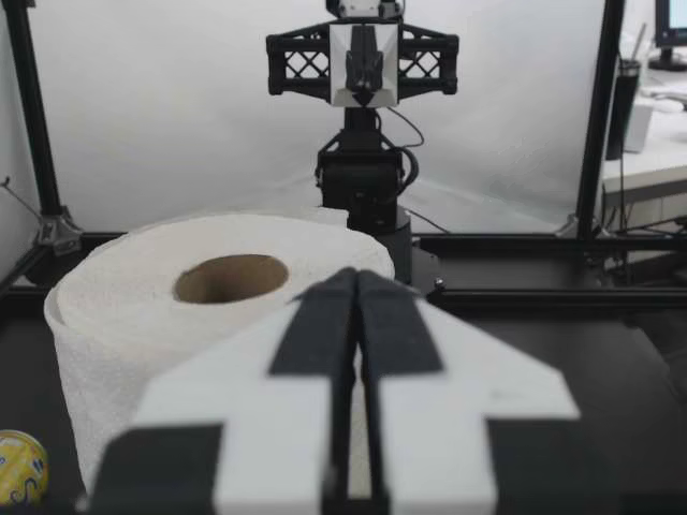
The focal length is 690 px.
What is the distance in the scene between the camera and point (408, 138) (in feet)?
3.073

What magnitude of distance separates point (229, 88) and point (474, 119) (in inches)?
12.94

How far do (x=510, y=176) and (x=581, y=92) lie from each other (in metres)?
0.145

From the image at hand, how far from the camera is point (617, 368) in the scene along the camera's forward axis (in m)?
0.663

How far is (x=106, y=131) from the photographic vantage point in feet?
2.965

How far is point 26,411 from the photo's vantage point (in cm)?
59.3

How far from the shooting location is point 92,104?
88.6 centimetres

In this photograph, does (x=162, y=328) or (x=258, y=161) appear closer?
(x=162, y=328)

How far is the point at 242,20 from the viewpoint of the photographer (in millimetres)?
852

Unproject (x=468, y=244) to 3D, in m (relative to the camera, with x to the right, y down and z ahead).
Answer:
(0.138, -0.012, 0.907)

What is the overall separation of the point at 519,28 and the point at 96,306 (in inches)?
29.40

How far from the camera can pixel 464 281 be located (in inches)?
32.57

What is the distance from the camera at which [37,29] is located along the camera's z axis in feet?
2.751

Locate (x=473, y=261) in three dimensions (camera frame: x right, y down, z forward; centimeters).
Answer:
(14.0, 1.1, 87.9)

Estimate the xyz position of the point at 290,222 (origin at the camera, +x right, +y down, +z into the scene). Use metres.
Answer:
(-0.035, -0.014, 0.322)

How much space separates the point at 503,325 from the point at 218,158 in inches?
17.82

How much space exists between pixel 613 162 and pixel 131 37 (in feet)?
2.475

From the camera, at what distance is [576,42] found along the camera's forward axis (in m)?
0.867

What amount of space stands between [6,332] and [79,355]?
55.3cm

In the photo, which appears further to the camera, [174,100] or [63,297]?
[174,100]
